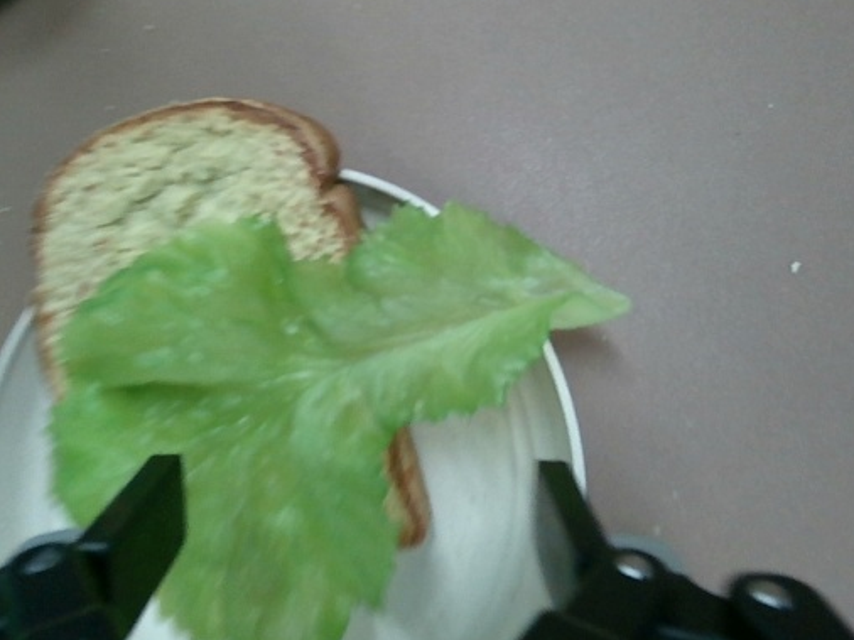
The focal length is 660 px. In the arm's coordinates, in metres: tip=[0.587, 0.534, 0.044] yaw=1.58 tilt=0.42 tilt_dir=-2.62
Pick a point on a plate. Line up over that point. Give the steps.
Plate: at (498, 483)
Going straight down, the gripper lands at: (365, 478)
Offset right in the picture ≈ 0.030 m
Offset up in the picture ≈ -0.005 m
Picture right, in the arm's axes = (cos(yaw), sin(yaw)) = (cos(1.58), sin(1.58)) = (-0.009, 1.000)
Picture up, in the arm's axes = (-sin(yaw), cos(yaw)) = (-1.000, -0.009)
Move = offset right × picture right + offset up × picture up = 0.030 × (-0.009, 1.000) + (-0.005) × (-1.000, -0.009) = (0.005, 0.030) m
New position = tip + move = (0.587, 0.534) + (0.005, 0.030) = (0.592, 0.564) m
Length of the move = √(0.005² + 0.030²) = 0.030 m
Lined up already (within 0.02 m)? 0.030 ≥ 0.02, so no
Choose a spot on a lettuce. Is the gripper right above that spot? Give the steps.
Lettuce: at (286, 375)
Going straight down, the gripper lands at: (365, 478)
Offset right in the picture ≈ -0.022 m
Offset up in the picture ≈ 0.026 m
Picture right, in the arm's axes = (cos(yaw), sin(yaw)) = (cos(1.58), sin(1.58)) = (-0.009, 1.000)
Picture up, in the arm's axes = (-sin(yaw), cos(yaw)) = (-1.000, -0.009)
Move = offset right × picture right + offset up × picture up = -0.022 × (-0.009, 1.000) + 0.026 × (-1.000, -0.009) = (-0.026, -0.022) m
New position = tip + move = (0.587, 0.534) + (-0.026, -0.022) = (0.561, 0.512) m
Length of the move = √((-0.026)² + (-0.022)²) = 0.034 m
Lined up (within 0.02 m)? 0.034 ≥ 0.02, so no
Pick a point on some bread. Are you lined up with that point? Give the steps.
Bread: at (167, 188)
Going straight down, the gripper lands at: (365, 478)
Offset right in the picture ≈ -0.064 m
Offset up in the picture ≈ 0.083 m
Picture right, in the arm's axes = (cos(yaw), sin(yaw)) = (cos(1.58), sin(1.58)) = (-0.009, 1.000)
Picture up, in the arm's axes = (-sin(yaw), cos(yaw)) = (-1.000, -0.009)
Move = offset right × picture right + offset up × picture up = -0.064 × (-0.009, 1.000) + 0.083 × (-1.000, -0.009) = (-0.082, -0.065) m
New position = tip + move = (0.587, 0.534) + (-0.082, -0.065) = (0.505, 0.469) m
Length of the move = √((-0.082)² + (-0.065)²) = 0.105 m
Lined up (within 0.02 m)? 0.105 ≥ 0.02, so no
